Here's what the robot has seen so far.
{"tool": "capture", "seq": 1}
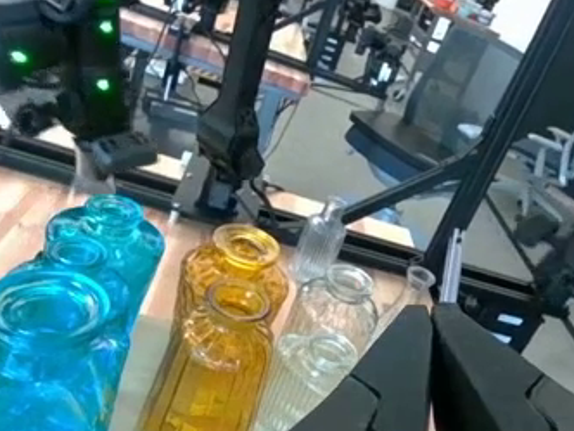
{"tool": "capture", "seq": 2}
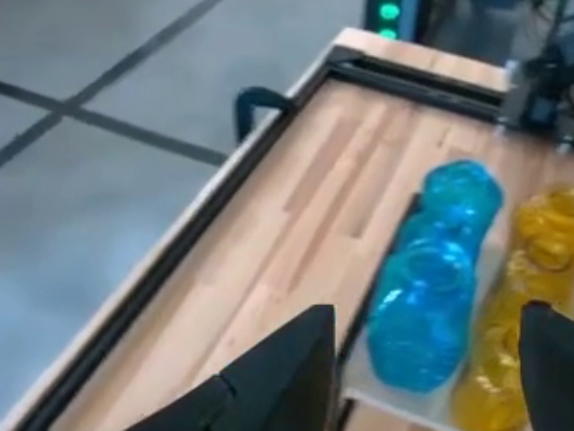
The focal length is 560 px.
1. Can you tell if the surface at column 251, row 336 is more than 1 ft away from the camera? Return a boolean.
True
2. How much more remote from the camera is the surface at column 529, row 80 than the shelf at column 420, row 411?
Approximately 1.5 ft.
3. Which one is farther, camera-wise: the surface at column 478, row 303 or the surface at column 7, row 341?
Probably the surface at column 7, row 341.
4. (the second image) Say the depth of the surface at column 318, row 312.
The depth is 0.3 ft.
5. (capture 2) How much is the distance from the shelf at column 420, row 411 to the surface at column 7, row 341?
About 4.9 ft apart.
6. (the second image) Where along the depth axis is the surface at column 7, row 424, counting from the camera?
It's 1.8 ft away.
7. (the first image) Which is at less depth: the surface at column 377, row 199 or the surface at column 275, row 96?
The nearer one is the surface at column 377, row 199.
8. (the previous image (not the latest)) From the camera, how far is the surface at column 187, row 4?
5.7 ft, roughly.
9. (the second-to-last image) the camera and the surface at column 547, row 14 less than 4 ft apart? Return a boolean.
True
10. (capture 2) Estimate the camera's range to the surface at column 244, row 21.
About 9.7 ft from the camera.
